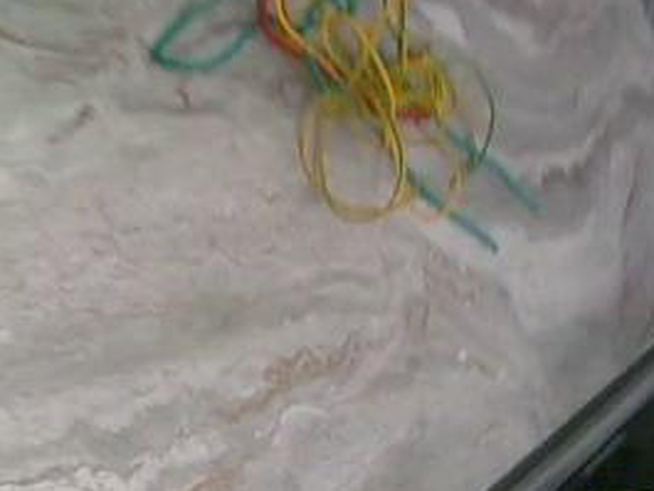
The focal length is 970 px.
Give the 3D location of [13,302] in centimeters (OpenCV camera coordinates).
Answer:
(-9.7, 1.8, 29.3)

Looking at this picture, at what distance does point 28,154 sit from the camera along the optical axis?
30.9 cm

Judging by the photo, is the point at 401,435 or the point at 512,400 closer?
the point at 401,435

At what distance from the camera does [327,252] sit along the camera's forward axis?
397 millimetres

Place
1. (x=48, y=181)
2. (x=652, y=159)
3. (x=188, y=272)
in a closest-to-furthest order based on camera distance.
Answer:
(x=48, y=181) → (x=188, y=272) → (x=652, y=159)

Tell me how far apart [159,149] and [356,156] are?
10.5cm

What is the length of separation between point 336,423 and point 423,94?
14.7 centimetres

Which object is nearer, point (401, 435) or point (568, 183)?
point (401, 435)

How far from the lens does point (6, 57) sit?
1.020 feet

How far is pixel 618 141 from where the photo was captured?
59.1 centimetres

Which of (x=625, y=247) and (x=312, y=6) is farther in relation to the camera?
(x=625, y=247)

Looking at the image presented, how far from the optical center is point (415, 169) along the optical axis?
0.450 meters

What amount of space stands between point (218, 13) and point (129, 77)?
0.058 metres

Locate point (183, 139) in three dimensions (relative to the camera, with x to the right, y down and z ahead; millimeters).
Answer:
(-54, -40, 357)

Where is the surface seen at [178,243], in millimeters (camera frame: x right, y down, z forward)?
(-53, -1, 345)

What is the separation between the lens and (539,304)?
1.612 ft

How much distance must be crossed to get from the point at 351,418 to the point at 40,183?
0.153 meters

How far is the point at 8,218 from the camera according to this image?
29.8cm

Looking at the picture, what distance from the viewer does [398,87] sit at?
0.416 m

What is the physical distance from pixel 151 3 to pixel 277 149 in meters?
0.077

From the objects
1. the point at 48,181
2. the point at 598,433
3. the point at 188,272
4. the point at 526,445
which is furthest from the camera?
the point at 598,433

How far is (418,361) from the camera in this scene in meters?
0.419

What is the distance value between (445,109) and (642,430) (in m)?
0.192
